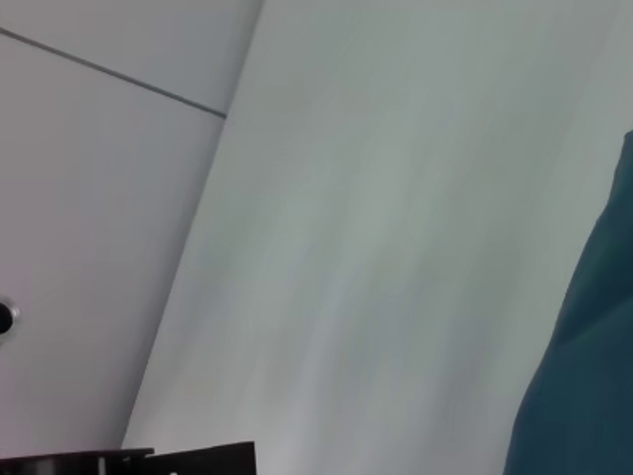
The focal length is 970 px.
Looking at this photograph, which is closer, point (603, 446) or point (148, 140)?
point (603, 446)

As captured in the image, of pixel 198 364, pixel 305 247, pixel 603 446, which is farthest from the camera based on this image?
pixel 198 364

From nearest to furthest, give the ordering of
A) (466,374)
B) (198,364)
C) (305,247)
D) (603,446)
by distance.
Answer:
(603,446) < (466,374) < (305,247) < (198,364)

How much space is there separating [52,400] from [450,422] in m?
0.43

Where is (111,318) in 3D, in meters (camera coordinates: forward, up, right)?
(0.824, -0.065, -0.166)

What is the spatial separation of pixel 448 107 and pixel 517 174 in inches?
3.39

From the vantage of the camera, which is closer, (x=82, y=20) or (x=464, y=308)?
(x=464, y=308)

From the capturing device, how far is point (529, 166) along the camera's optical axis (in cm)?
47.3

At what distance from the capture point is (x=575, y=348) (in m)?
0.39

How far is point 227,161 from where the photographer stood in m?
0.80

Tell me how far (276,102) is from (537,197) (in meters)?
0.33

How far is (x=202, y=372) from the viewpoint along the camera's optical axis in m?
0.73

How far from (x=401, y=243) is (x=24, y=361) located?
0.38 meters

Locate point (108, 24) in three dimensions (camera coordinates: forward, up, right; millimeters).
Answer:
(782, 168, -163)

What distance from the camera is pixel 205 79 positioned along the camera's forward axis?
32.59 inches

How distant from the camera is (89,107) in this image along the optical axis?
0.79 metres

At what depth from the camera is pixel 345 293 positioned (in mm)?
592

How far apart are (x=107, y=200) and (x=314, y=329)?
270mm

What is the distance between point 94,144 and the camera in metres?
0.79

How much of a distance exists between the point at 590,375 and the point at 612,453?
3.0 centimetres

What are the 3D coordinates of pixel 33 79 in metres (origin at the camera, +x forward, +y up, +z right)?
(0.763, 0.121, -0.214)

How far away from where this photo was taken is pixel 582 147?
0.44 m

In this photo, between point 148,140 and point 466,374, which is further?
point 148,140
